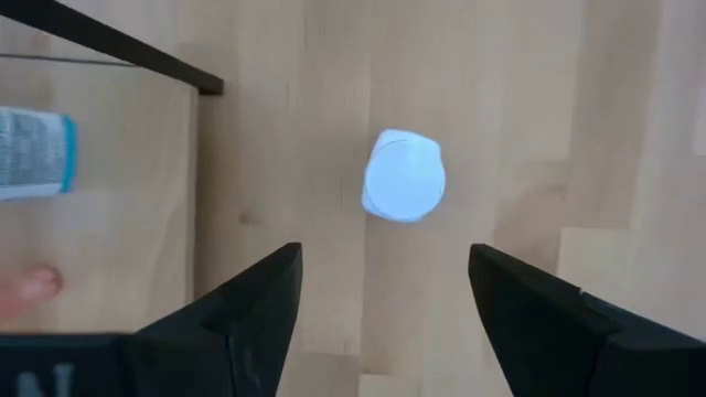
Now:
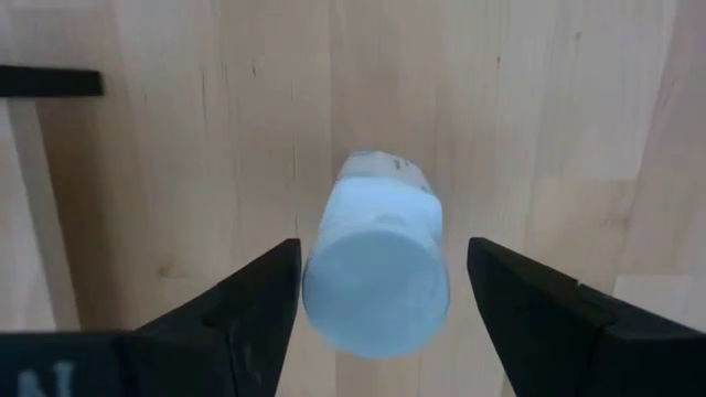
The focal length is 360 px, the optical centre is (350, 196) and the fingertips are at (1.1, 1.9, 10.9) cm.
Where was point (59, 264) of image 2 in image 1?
[192, 202]
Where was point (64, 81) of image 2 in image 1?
[210, 81]
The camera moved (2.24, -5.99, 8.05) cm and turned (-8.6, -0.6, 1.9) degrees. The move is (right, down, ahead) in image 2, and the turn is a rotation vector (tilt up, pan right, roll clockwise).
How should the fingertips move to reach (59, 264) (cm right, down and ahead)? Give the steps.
In image 1: (192, 202)
Lens distortion: small
Without the rotation = (192, 202) rotated by (8.6, 0.6, -1.9) degrees = (195, 153)
Disparity in x = 195 - 59 = 136 px
Pixels from centre = 195 - 350 = -155 px
Depth = (focal length × move right - pixels from centre × move ahead) / disparity = (360 × 2.24 - (-155) × 8.05) / 136 = (806.4 - (-1247.75)) / 136 = 2054.15 / 136 = 15.1 cm
Right of the camera ≈ -12.4 cm
Down from the camera ≈ 2.9 cm
Offset = (right, down, depth) - fingertips = (-12.4, 2.9, 15.1) - (1.1, 1.9, 10.9) = (-13.5, 1.0, 4.2) cm
Between the fingers? no
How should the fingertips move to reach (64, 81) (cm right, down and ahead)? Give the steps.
In image 1: (210, 81)
Lens distortion: small
Without the rotation = (210, 81) rotated by (8.6, 0.6, -1.9) degrees = (201, 24)
Disparity in x = 201 - 64 = 137 px
Pixels from centre = 201 - 350 = -149 px
Depth = (focal length × move right - pixels from centre × move ahead) / disparity = (360 × 2.24 - (-149) × 8.05) / 137 = (806.4 - (-1199.45)) / 137 = 2005.85 / 137 = 14.6 cm
Right of the camera ≈ -11.8 cm
Down from the camera ≈ -4.8 cm
Offset = (right, down, depth) - fingertips = (-11.8, -4.8, 14.6) - (1.1, 1.9, 10.9) = (-12.9, -6.7, 3.7) cm
Between the fingers? no
